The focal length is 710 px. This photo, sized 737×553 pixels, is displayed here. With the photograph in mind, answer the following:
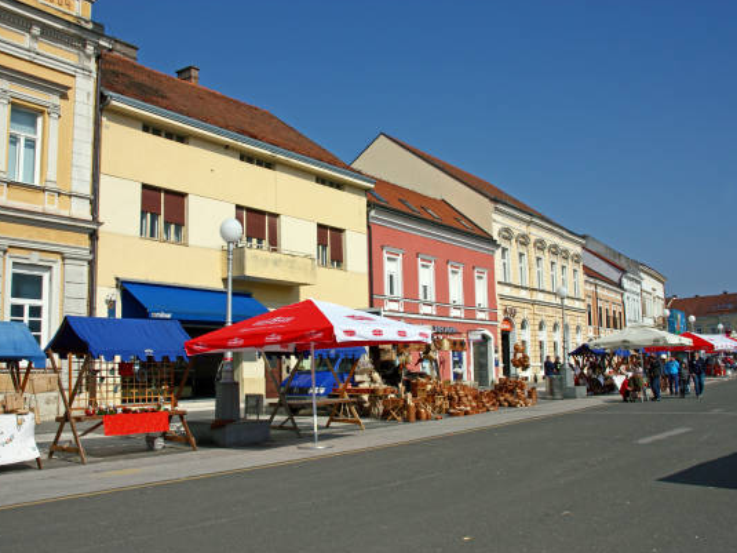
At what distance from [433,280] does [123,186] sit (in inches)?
697

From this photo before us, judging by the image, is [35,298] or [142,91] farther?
[142,91]

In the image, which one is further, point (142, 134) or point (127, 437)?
point (142, 134)

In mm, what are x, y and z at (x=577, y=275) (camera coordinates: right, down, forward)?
(15546, -103, 52642)

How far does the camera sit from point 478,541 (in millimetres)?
5737

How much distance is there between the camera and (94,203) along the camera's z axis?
1972cm

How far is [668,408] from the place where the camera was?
20715 mm

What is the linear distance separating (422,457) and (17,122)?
555 inches

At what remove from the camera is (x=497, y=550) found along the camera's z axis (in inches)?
214

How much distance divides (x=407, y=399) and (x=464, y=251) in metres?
20.0

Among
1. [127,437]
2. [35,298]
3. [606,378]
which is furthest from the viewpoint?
[606,378]

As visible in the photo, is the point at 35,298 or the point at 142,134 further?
the point at 142,134

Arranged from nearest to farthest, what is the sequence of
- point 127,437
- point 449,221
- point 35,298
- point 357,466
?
1. point 357,466
2. point 127,437
3. point 35,298
4. point 449,221

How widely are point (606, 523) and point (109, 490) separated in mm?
6001

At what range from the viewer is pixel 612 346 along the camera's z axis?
28027 millimetres

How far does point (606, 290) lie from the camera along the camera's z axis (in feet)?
199

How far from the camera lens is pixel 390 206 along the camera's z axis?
3227 centimetres

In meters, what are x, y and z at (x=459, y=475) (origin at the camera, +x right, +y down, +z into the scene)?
(1.18, 2.58, 9.20)

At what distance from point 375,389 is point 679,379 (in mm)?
14939

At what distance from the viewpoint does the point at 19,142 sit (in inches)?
720

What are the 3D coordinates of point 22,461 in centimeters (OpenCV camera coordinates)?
(-524, 280, 1060)

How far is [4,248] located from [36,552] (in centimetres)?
1353

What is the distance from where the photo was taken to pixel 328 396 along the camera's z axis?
2060cm
